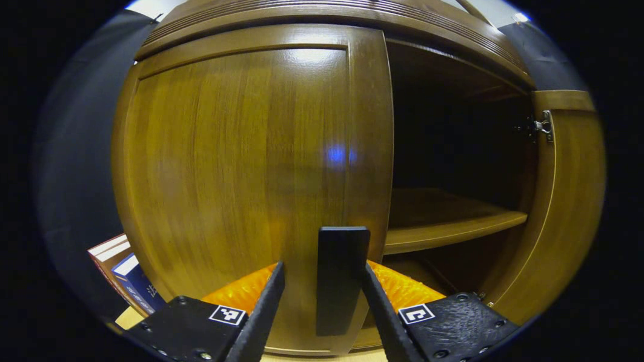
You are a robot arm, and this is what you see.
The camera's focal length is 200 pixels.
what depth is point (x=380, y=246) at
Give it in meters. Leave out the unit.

0.134

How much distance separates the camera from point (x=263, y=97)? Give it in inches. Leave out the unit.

4.6

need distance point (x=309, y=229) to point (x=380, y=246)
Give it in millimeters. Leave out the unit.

55

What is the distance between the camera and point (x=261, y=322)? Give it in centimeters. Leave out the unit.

6.3

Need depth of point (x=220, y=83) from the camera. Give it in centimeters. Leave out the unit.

11.0

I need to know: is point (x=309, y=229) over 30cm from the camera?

no

